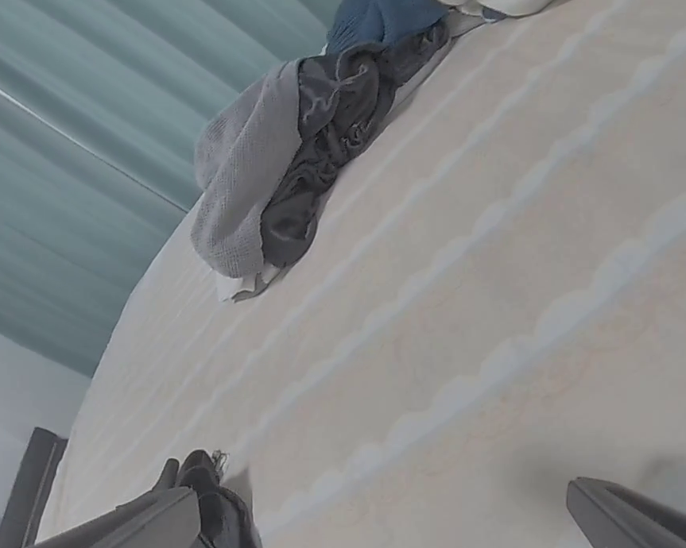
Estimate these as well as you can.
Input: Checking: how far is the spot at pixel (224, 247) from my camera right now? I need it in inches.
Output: 14.3 in.
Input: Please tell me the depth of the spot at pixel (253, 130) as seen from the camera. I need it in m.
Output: 0.360 m.
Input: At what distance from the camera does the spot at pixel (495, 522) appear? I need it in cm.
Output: 12.2 cm.
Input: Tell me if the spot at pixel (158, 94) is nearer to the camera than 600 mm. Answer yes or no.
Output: No.
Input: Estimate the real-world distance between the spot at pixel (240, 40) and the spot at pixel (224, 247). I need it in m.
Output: 1.325 m.
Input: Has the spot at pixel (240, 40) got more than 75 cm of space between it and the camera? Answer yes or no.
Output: Yes.
